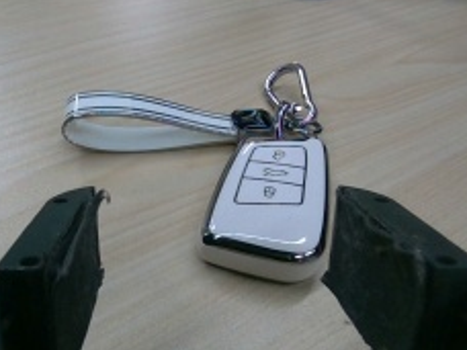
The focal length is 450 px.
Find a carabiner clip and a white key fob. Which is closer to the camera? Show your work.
Carabiner clip: at (295, 113), depth: about 20.4 cm
White key fob: at (265, 224), depth: about 14.3 cm
Compare the depths: 14.3 < 20.4
Answer: white key fob
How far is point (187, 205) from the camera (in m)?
0.17
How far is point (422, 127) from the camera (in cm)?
21.4
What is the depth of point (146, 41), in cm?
27.0
